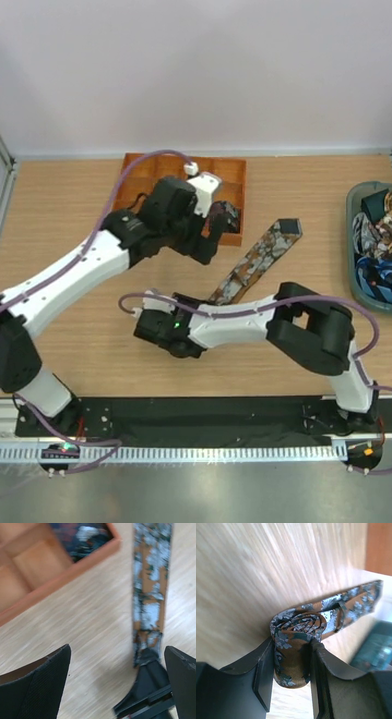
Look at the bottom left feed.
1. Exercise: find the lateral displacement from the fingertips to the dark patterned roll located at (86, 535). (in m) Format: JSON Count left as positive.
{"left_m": 0.046}
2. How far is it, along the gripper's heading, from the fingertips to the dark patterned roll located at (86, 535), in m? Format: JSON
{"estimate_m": 0.165}
